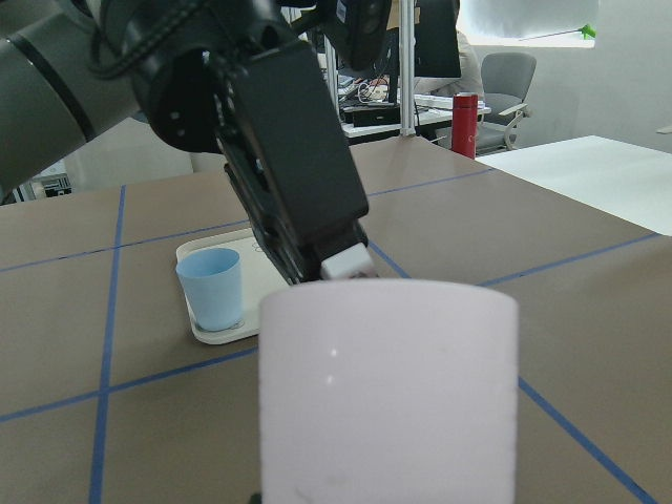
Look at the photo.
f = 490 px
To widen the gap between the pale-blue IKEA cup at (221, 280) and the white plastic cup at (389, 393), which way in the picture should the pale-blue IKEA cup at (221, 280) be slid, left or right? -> left
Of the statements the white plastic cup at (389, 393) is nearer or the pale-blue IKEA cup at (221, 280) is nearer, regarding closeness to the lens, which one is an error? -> the pale-blue IKEA cup is nearer
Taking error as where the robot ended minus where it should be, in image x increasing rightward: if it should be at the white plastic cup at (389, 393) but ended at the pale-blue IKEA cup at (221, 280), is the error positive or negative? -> negative
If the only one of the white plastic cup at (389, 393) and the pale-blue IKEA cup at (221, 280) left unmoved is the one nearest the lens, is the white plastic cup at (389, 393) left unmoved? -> yes
